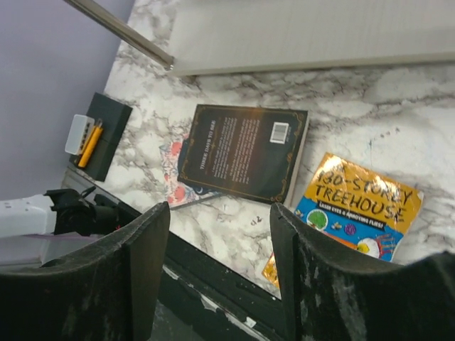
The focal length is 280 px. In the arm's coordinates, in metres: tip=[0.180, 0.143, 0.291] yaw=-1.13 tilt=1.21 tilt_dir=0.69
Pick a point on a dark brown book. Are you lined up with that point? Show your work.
Dark brown book: at (244, 154)
Where the gripper would land if lowered vertically: (337, 230)
Error right in the picture ≈ -0.126 m
Error up in the picture ≈ 0.122 m
Picture right, in the arm's axes = (cos(yaw), sin(yaw)) = (cos(-1.13), sin(-1.13)) = (0.427, -0.904)
Picture up, in the arm's axes = (-sin(yaw), cos(yaw)) = (0.904, 0.427)
Move = error right · picture right + error up · picture up = -0.126 · (0.427, -0.904) + 0.122 · (0.904, 0.427) = (0.056, 0.166) m
Goal = tip + move = (0.180, 0.143) + (0.056, 0.166) = (0.236, 0.309) m
Distance to move = √(0.056² + 0.166²) = 0.175 m
Lined up (within 0.02 m)? 0.175 ≥ 0.02, so no
